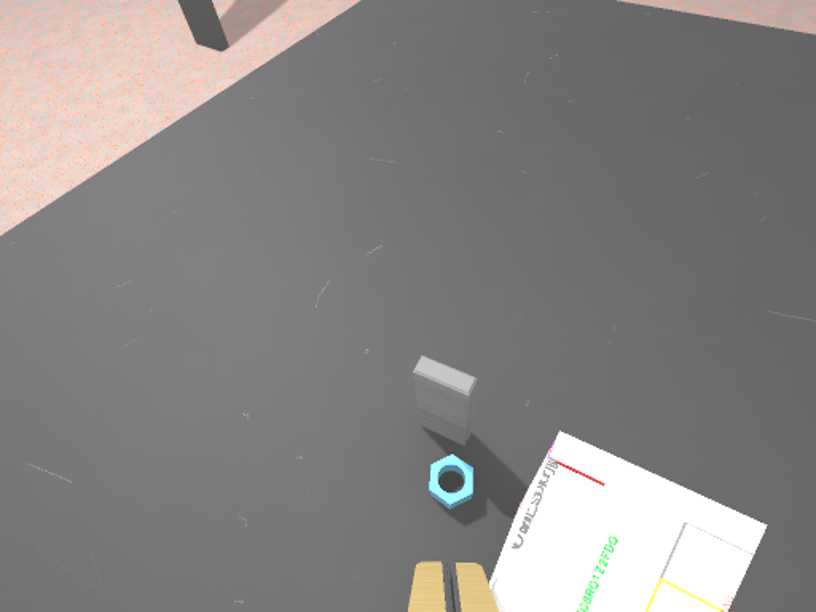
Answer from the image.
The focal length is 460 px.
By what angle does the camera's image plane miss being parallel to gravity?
54 deg

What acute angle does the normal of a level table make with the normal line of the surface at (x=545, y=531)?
35 deg

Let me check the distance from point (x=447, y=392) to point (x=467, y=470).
0.040 m

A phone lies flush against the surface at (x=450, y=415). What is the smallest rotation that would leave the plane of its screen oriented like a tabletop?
90 deg

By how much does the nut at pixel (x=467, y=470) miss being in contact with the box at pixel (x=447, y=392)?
0.007 m

